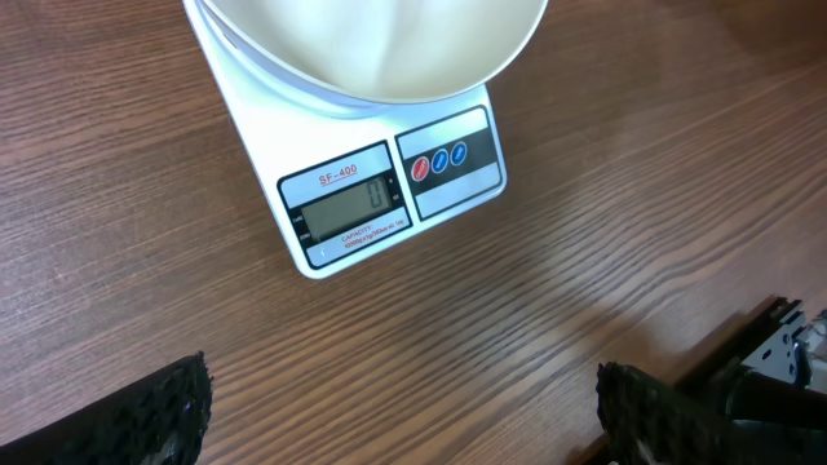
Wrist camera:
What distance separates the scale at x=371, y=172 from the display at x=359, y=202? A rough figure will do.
About 2 centimeters, straight-line.
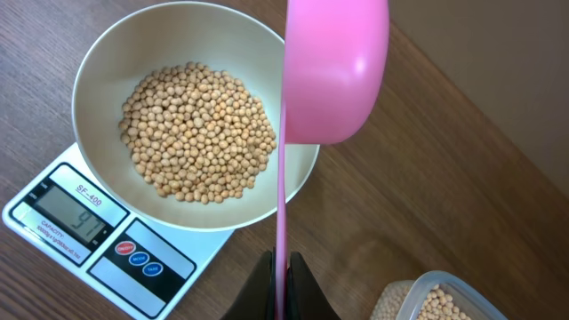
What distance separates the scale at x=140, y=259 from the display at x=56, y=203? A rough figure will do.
About 8 centimeters, straight-line.
